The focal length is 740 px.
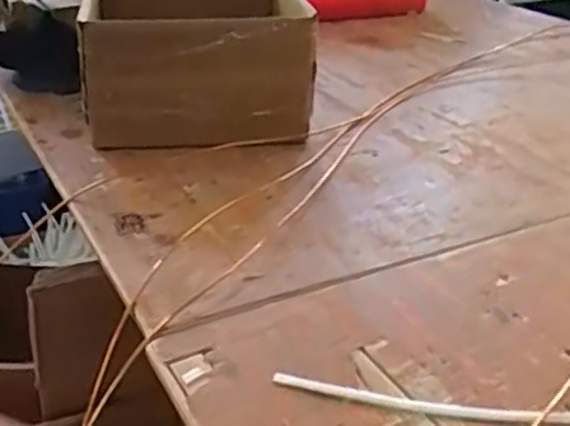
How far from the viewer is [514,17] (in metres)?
1.835

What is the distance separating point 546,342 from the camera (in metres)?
0.693

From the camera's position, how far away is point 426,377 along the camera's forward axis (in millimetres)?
649

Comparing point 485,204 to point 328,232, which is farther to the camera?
point 485,204

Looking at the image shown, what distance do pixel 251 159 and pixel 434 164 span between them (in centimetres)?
25.0

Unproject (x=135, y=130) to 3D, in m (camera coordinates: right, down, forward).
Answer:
(-0.201, -0.111, 0.977)

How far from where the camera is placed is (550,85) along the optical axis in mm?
1313

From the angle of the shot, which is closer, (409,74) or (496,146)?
(496,146)

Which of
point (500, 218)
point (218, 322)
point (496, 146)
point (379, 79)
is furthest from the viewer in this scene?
point (379, 79)

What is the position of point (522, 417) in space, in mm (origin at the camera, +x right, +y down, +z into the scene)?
(180, 156, 602)

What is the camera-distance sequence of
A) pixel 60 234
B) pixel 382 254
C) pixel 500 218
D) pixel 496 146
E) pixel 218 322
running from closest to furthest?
pixel 218 322, pixel 382 254, pixel 500 218, pixel 496 146, pixel 60 234

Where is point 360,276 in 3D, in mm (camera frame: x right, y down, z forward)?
(75, 64, 766)

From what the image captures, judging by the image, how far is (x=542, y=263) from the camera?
82.0 cm

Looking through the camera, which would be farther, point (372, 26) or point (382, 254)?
point (372, 26)

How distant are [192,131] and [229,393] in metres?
0.463

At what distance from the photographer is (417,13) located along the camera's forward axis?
1783 mm

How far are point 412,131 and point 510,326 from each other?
0.461 m

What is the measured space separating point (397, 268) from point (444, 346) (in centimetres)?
12.9

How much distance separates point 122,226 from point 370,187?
321 mm

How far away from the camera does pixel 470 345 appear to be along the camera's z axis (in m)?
0.685

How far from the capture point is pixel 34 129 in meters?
1.059

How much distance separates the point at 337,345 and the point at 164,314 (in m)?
0.158

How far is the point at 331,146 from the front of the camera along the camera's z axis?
3.400 ft
